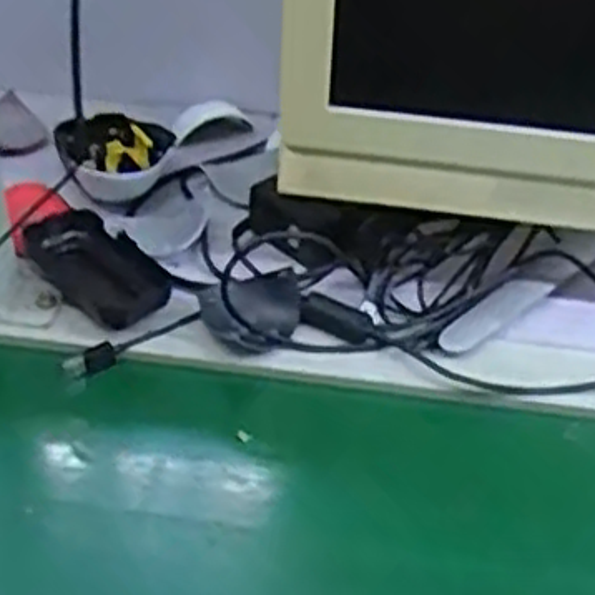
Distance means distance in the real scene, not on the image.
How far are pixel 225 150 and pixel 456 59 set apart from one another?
0.234m

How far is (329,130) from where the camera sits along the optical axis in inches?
22.95

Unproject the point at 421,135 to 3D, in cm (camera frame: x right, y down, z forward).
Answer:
(7.2, -9.4, 60.0)

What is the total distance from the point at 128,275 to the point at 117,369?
0.060 metres

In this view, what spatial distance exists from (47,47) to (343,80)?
0.947ft

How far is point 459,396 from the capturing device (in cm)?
59.9

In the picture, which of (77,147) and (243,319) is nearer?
(243,319)

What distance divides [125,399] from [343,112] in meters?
0.205

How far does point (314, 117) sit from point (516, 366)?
0.186 meters

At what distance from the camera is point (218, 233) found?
66.3 centimetres

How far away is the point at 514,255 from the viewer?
0.656m

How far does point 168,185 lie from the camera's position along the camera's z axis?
720 millimetres

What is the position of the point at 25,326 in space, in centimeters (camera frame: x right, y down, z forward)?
(-15.9, 1.7, 60.7)

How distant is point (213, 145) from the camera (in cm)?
75.6

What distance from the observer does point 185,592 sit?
2.076ft

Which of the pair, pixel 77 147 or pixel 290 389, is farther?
pixel 77 147

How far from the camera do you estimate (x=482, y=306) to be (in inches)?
25.16

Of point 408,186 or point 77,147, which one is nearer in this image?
point 408,186

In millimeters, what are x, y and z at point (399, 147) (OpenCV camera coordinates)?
(59, -87, 601)

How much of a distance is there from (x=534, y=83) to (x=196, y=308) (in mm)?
237

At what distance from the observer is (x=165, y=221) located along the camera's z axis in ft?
2.339
